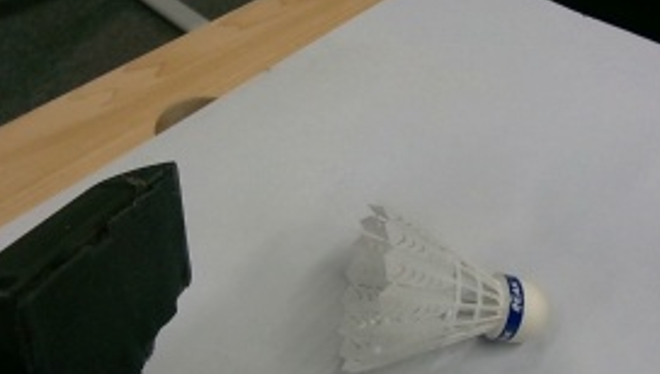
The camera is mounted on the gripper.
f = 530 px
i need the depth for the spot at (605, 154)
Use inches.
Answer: Approx. 11.0 in
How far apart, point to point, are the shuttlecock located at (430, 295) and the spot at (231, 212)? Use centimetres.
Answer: Approx. 11.9 cm
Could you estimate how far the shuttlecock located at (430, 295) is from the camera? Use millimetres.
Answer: Approx. 177 mm
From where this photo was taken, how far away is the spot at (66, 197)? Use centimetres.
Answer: Approx. 27.2 cm
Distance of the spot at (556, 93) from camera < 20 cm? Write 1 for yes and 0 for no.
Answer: 0
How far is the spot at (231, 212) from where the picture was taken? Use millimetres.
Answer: Approx. 262 mm
